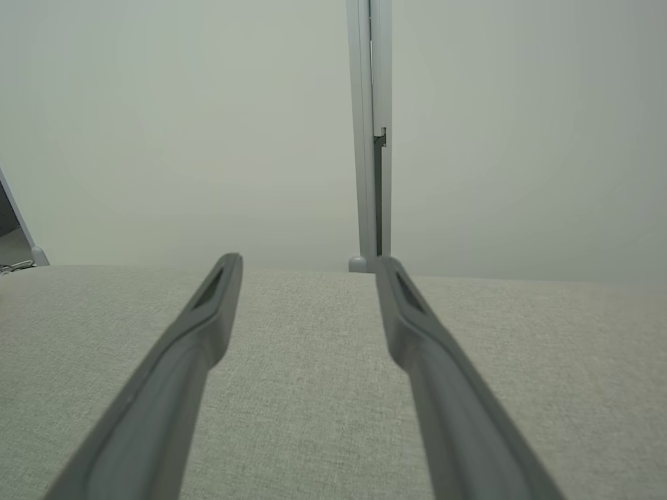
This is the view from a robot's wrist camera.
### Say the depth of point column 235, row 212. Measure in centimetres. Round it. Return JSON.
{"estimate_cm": 74}

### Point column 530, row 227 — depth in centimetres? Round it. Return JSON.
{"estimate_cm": 62}

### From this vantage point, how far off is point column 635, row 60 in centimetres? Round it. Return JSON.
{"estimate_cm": 48}

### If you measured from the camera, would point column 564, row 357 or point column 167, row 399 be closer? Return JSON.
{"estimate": "point column 167, row 399"}

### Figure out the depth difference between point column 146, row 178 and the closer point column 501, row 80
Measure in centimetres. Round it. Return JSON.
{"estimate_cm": 22}

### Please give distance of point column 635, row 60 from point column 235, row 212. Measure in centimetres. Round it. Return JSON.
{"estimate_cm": 72}

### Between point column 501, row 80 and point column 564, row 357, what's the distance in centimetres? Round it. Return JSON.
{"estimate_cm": 44}

